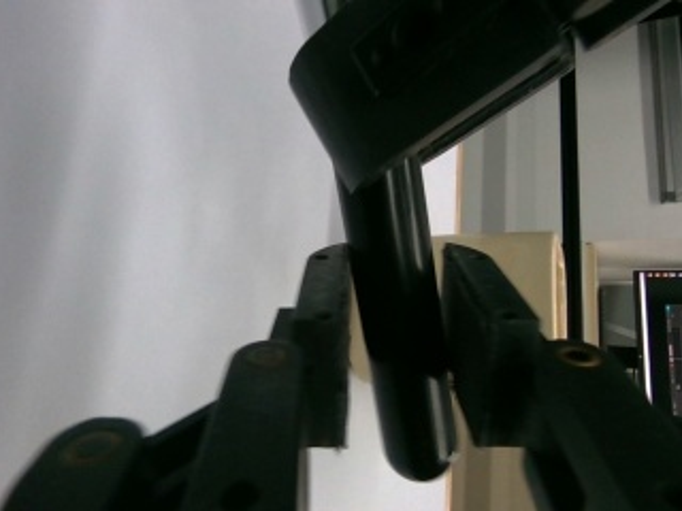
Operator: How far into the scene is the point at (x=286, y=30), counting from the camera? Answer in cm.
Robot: 21.8 cm
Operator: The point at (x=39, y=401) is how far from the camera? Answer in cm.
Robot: 11.9 cm
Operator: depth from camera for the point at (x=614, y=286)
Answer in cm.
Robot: 196.8 cm
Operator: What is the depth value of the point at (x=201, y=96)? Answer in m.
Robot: 0.170 m
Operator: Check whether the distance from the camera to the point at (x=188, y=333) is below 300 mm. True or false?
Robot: true
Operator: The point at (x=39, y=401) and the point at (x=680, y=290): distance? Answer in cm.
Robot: 188.3 cm
